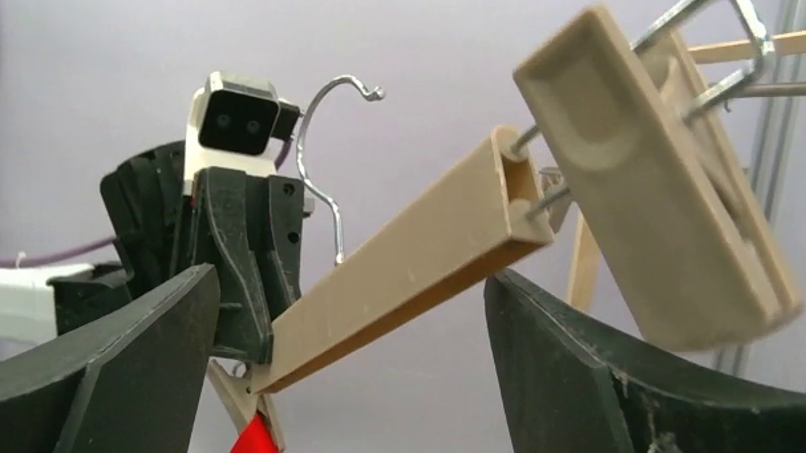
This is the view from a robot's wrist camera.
1. how long is the tan clip at pixel <681, 227>
(A) 1.1 inches (B) 2.1 inches
(B)
